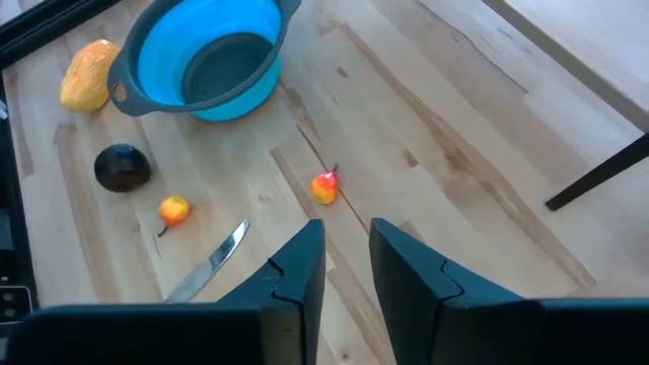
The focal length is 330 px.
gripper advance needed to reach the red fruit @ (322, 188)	22 centimetres.
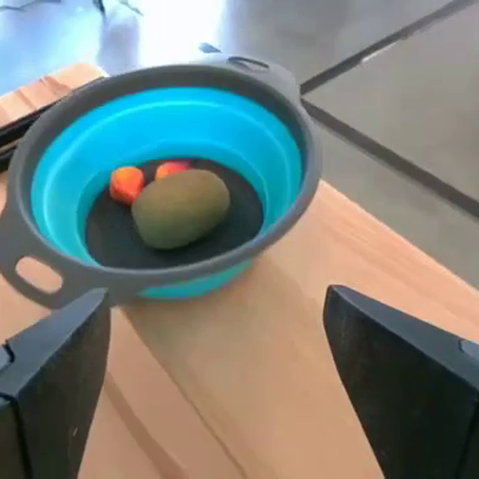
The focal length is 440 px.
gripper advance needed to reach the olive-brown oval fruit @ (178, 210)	18 centimetres.
